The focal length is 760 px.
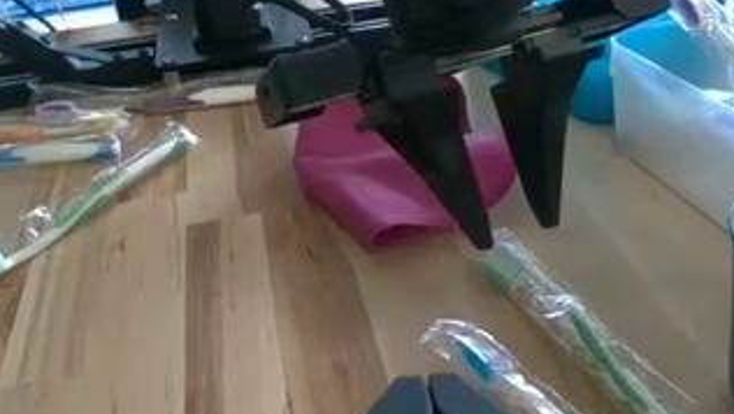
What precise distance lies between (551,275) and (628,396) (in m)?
0.087

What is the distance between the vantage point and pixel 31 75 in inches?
23.95

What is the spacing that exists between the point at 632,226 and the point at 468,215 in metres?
0.123

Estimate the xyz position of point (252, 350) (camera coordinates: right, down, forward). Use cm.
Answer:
(-5.3, 6.6, 34.3)

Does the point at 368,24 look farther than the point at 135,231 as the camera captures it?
Yes

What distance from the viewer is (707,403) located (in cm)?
29.3

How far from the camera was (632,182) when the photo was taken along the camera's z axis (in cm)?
43.8

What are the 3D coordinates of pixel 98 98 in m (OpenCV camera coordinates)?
(-0.206, -0.082, 0.584)

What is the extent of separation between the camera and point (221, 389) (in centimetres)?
32.2

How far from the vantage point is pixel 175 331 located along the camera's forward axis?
0.358 m

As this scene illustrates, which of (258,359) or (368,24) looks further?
(368,24)

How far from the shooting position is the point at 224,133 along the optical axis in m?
0.534

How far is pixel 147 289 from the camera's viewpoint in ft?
1.272

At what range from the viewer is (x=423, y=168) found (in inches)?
13.21

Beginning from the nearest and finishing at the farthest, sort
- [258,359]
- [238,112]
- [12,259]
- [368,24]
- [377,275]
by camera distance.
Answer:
[258,359]
[377,275]
[12,259]
[238,112]
[368,24]

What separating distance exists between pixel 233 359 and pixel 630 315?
182 mm

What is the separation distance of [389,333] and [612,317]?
0.336 feet

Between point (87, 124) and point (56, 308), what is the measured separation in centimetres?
20.7

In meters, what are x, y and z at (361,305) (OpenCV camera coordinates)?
(-0.003, 0.048, 0.363)

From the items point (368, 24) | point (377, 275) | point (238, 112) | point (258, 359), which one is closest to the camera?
point (258, 359)

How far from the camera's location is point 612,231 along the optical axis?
39.9 cm

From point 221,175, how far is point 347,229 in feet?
0.375

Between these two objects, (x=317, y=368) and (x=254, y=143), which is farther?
(x=254, y=143)
